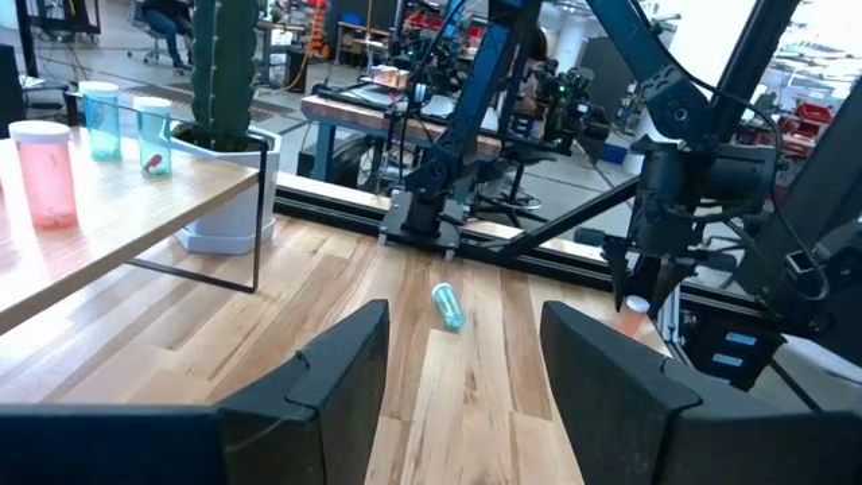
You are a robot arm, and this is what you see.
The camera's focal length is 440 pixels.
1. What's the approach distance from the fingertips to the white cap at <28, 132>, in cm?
16.3 cm.
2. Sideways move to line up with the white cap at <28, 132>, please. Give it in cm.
Left 24.8 cm.
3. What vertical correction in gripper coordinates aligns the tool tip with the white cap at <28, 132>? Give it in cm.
Up 3.1 cm.
